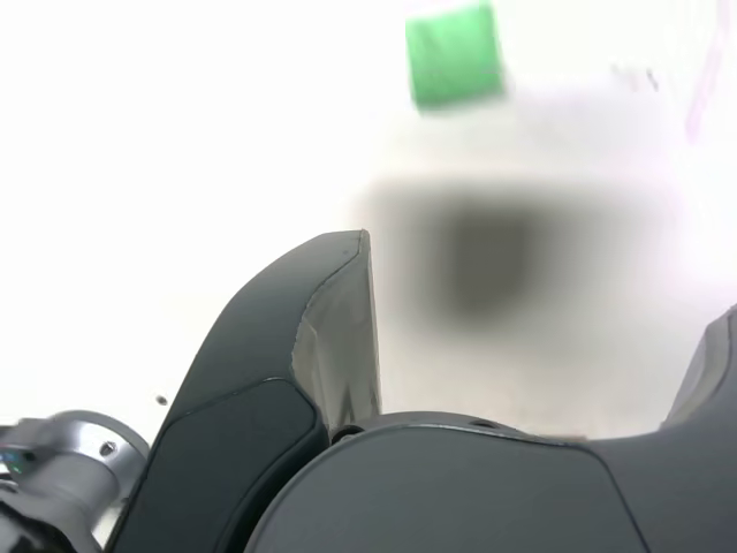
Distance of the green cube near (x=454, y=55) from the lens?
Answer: about 228mm
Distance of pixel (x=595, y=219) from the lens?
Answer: about 262mm
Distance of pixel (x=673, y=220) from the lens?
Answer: about 258mm
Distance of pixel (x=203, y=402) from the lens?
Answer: about 71mm
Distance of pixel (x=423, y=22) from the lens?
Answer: about 224mm
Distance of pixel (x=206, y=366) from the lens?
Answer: about 77mm
